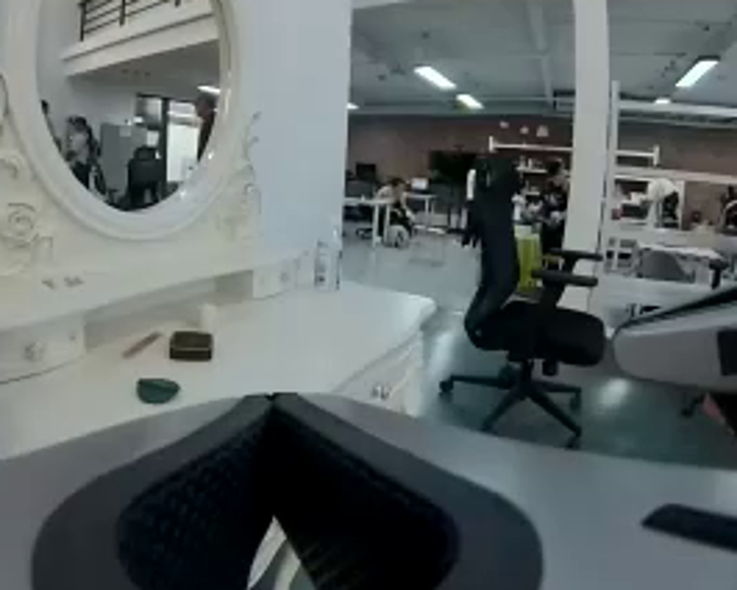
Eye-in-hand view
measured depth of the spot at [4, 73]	37.1cm
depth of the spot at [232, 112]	82.4cm
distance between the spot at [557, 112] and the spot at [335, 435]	572.2cm
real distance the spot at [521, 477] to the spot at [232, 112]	91.6cm
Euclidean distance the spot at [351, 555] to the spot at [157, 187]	79.3cm
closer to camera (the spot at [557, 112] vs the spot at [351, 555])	the spot at [351, 555]
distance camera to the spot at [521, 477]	8.2cm
